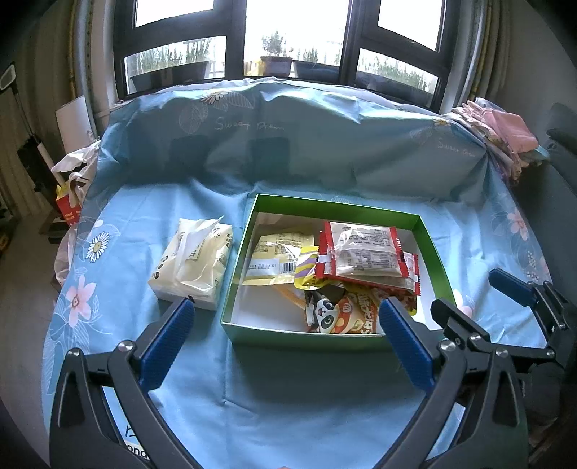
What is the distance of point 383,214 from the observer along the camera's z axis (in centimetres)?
32.8

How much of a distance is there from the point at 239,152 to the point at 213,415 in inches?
18.60

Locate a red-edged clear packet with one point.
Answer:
(364,251)

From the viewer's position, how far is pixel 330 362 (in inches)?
8.88

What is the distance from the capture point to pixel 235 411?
176 mm

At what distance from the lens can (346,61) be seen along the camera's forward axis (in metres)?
0.830

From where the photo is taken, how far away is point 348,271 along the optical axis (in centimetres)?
22.2

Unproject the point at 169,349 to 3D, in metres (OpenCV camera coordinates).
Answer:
(-0.052, 0.050, 0.077)

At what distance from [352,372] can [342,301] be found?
0.300ft

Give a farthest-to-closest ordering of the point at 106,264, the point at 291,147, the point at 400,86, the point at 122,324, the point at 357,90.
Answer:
1. the point at 400,86
2. the point at 357,90
3. the point at 291,147
4. the point at 106,264
5. the point at 122,324

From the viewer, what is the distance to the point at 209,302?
243 millimetres

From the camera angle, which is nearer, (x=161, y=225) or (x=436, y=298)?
(x=436, y=298)

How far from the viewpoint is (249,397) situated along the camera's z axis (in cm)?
19.0

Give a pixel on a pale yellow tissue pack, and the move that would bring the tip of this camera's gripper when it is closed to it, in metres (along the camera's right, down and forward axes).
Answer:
[193,265], offset (-0.113, 0.000, 0.112)

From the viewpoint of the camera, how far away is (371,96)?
515 millimetres

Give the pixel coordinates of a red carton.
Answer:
(69, 209)

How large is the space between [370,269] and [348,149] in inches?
13.56

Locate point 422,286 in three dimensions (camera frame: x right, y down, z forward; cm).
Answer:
(20.3, 7.6, 28.7)

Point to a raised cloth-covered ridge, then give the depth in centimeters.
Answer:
(289, 152), 46.8 centimeters

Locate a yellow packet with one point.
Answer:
(274, 253)

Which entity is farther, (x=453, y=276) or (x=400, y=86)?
(x=400, y=86)

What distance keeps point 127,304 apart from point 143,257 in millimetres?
86

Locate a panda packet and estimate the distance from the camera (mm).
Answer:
[332,314], 217 mm
